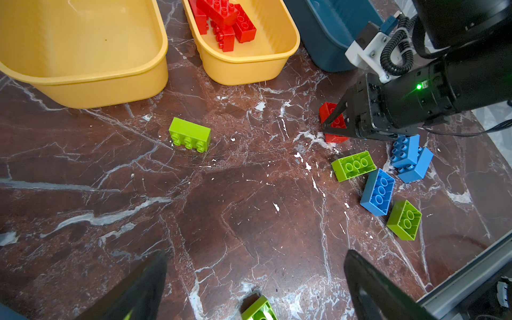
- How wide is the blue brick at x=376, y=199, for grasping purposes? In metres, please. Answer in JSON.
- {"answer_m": 0.042}
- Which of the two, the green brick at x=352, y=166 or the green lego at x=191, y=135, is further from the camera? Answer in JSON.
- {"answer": "green brick"}
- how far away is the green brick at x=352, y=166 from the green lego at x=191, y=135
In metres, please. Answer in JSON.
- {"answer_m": 0.248}
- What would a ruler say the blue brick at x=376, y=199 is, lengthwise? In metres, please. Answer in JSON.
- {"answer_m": 0.071}
